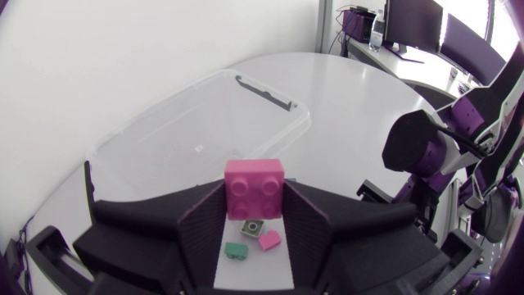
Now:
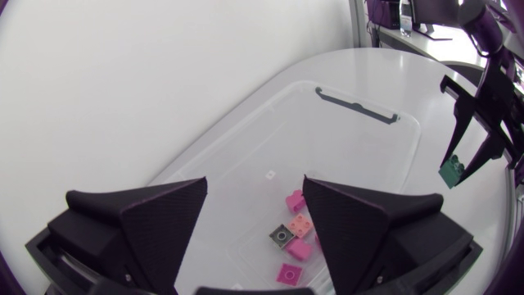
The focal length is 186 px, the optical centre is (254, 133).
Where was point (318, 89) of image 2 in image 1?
[237, 77]
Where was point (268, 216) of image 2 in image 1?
[190, 182]
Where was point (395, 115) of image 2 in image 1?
[290, 102]
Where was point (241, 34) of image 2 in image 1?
[204, 24]
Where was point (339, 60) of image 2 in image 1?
[294, 60]
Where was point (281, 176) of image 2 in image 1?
[207, 151]
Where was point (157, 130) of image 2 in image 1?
[116, 99]
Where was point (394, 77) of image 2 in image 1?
[342, 83]
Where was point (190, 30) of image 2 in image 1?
[159, 15]
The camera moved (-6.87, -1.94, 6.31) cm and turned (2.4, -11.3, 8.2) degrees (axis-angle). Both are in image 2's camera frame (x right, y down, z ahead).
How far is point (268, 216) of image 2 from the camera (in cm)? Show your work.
In image 1: (190, 182)
Lens distortion: too large to triangulate
Depth by eye ≈ 30.5 cm
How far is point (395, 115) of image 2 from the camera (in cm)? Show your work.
In image 1: (290, 102)
Lens distortion: too large to triangulate
Depth by eye ≈ 17.2 cm
